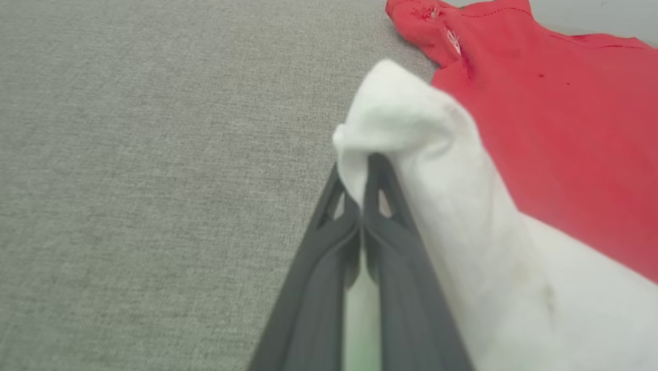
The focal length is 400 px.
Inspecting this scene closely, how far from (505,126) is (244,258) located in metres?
0.146

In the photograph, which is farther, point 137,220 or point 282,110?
point 282,110

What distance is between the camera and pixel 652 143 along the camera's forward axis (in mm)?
206

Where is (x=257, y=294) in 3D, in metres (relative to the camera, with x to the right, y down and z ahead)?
(-0.025, 0.038, 0.150)

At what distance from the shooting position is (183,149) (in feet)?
0.623

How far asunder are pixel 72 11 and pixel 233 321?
0.250 m

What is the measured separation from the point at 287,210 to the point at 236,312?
44 mm

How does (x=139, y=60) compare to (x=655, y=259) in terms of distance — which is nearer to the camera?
(x=655, y=259)

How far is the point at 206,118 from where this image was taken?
0.666ft

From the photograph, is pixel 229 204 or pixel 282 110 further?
pixel 282 110

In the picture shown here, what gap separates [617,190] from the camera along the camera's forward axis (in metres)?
0.180

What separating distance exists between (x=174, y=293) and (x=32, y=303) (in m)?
0.046

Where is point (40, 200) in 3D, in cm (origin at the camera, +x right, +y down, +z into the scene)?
(-11.5, 0.5, 17.1)

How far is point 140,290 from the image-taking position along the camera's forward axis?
0.150 meters

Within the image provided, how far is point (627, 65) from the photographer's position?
270 millimetres

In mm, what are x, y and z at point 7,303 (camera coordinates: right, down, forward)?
(-107, 39, 146)

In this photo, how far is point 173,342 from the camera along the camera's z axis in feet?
0.461

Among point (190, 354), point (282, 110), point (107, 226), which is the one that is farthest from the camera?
point (282, 110)

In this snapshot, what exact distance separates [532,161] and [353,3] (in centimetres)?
20.1

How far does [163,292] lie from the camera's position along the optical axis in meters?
0.150

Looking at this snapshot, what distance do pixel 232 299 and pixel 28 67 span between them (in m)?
0.185

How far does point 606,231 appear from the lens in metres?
0.165

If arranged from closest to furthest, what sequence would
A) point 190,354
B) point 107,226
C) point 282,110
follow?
point 190,354
point 107,226
point 282,110
